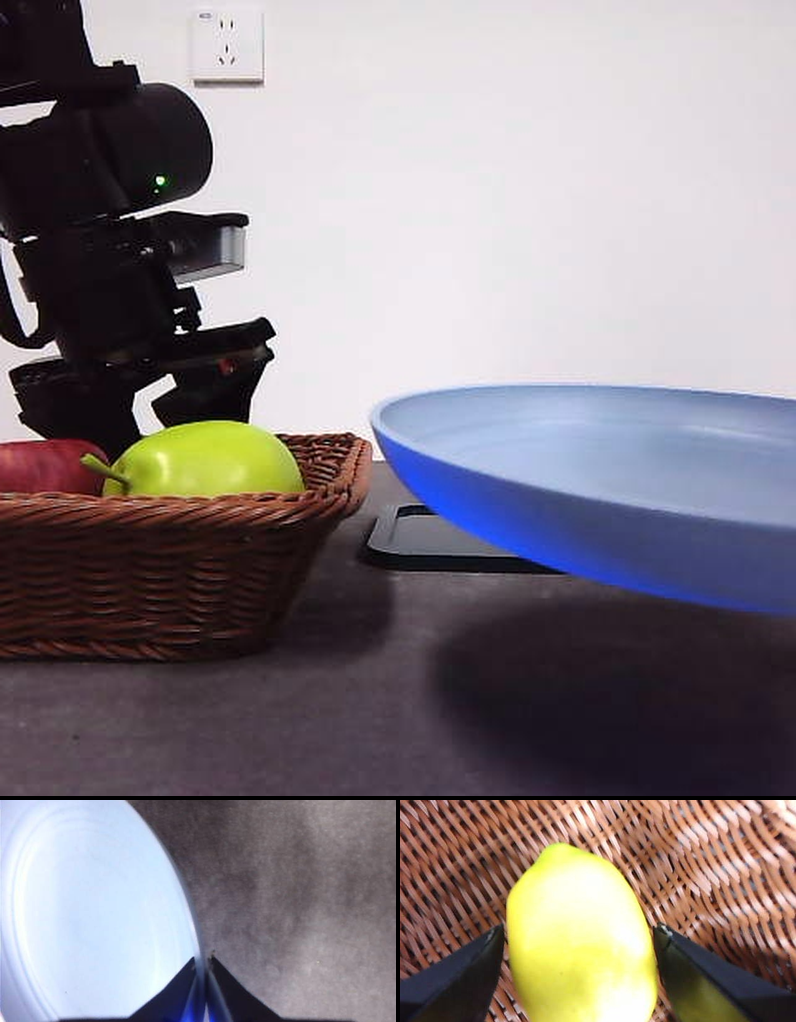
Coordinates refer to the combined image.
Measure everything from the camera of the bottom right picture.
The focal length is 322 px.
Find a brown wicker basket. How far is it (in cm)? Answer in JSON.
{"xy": [667, 805], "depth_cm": 15.2}
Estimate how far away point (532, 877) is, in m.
0.118
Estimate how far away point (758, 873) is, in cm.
13.4
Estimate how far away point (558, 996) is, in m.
0.109
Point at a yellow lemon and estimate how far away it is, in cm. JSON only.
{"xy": [579, 976], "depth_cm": 10.8}
